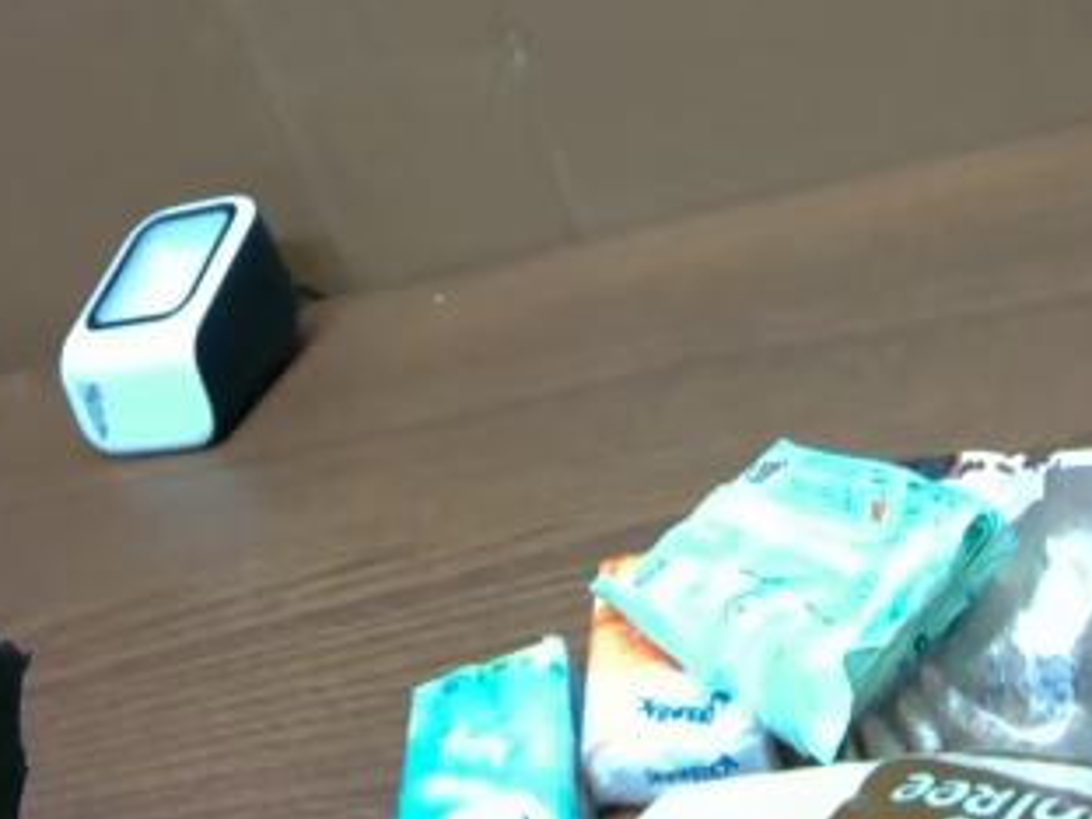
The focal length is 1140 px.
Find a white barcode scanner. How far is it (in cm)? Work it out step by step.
Position in the image: (187, 330)
Opposite edges: (92, 439), (267, 229)
Size in pixels = √((267 - 92)² + (439 - 229)²) = 273 px
Physical size ≈ 14.0 cm
Depth = focal length · physical size / size in pixels = 1140 · 14.0 / 273 = 58.5 cm
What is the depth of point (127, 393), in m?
0.574
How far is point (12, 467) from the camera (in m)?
0.627
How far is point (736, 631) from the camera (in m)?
0.288
